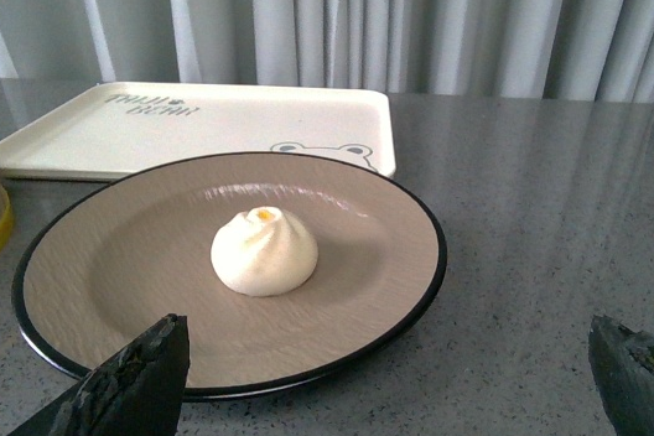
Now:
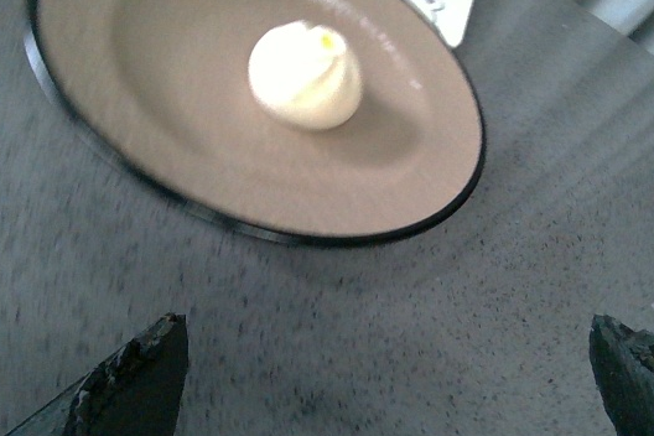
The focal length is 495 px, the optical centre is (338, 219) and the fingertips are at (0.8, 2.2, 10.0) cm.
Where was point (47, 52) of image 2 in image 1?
[35, 329]
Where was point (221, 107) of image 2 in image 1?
[201, 309]
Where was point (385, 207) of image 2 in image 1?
[370, 321]
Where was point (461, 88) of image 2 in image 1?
[401, 198]
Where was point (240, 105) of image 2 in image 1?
[218, 300]
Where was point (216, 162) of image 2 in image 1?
[208, 354]
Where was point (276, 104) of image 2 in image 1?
[245, 284]
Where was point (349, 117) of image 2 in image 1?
[315, 265]
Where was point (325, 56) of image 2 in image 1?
[266, 227]
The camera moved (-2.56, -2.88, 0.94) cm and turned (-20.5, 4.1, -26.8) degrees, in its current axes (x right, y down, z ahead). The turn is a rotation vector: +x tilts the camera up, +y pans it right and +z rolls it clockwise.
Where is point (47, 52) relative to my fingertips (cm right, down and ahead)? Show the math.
Same point in image 1: (35, 329)
Lens distortion: small
Without the rotation = (35, 329) rotated by (20.5, -4.1, 26.8) degrees = (-4, -14)
Disparity in y = -14 − 52 = -66 px
Pixels from centre = -14 − 219 = -233 px
Depth = (focal length × move down − pixels from centre × move ahead) / disparity = (495 × (-2.88) − (-233) × 0.94) / (-66) = (-1425.6 − (-219.02)) / (-66) = -1206.58 / (-66) = 18.3 cm
Right of the camera = (x − centre x) × depth / focal length = (47 − 338) × 18.3 / 495 = -10.8 cm
Down from the camera = (y − centre y) × depth / focal length = (52 − 219) × 18.3 / 495 = -6.2 cm
From the fingertips = (right, down, depth) − fingertips = (-10.8, -6.2, 18.3) − (0.8, 2.2, 10.0) = (-11.6, -8.4, 8.3) cm
Is that point where the fingertips would close? no
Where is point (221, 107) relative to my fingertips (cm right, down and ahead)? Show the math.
Same point in image 1: (201, 309)
Lens distortion: small
Without the rotation = (201, 309) rotated by (20.5, -4.1, 26.8) degrees = (174, 52)
Disparity in y = 52 − 107 = -55 px
Pixels from centre = 52 − 219 = -167 px
Depth = (focal length × move down − pixels from centre × move ahead) / disparity = (495 × (-2.88) − (-167) × 0.94) / (-55) = (-1425.6 − (-156.98)) / (-55) = -1268.62 / (-55) = 23.1 cm
Right of the camera = (x − centre x) × depth / focal length = (221 − 338) × 23.1 / 495 = -5.5 cm
Down from the camera = (y − centre y) × depth / focal length = (107 − 219) × 23.1 / 495 = -5.2 cm
From the fingertips = (right, down, depth) − fingertips = (-5.5, -5.2, 23.1) − (0.8, 2.2, 10.0) = (-6.3, -7.4, 13.1) cm
Is that point where the fingertips would close? no
